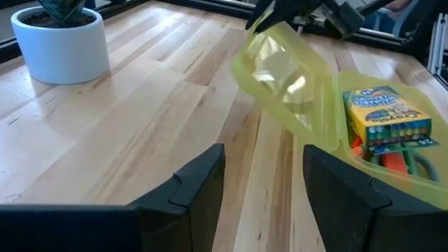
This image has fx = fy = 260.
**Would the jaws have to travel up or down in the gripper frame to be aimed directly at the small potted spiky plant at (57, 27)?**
up

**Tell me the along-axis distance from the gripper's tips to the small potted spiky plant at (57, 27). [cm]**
22.5 centimeters

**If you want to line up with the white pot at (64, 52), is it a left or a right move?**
left

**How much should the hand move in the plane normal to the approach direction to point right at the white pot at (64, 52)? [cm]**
left by 23.0 centimeters, then up by 2.0 centimeters

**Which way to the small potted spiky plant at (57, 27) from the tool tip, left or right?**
left

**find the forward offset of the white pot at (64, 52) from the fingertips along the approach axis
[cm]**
21.4 centimeters

